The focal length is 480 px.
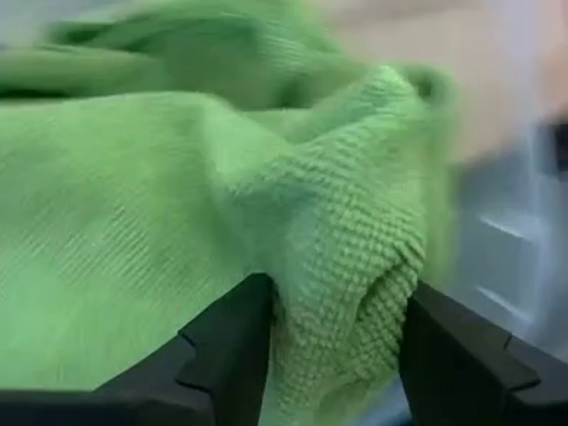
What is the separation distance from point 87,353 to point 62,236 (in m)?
0.039

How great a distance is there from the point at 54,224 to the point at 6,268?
0.021m

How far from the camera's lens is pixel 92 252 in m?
0.155

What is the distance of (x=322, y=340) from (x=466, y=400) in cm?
3.1

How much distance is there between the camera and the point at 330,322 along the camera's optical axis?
3.58 inches

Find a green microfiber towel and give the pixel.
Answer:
(188, 198)

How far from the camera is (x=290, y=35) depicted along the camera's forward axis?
0.198 meters

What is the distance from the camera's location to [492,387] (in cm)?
6.3

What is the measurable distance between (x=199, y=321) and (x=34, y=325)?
0.099 m

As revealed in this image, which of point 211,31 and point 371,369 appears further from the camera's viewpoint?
point 211,31

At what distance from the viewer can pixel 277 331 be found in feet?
0.322

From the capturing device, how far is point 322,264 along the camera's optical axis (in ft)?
0.294

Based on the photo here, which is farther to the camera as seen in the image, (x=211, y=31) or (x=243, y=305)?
(x=211, y=31)

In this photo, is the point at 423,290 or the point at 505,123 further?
the point at 505,123

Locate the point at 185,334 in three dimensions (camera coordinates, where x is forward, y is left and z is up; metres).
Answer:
(0.074, 0.015, -0.019)

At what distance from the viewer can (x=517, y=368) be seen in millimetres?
64

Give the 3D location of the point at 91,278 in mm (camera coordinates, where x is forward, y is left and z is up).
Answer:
(153, 62, -21)

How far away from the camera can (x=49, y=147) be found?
15.6 centimetres
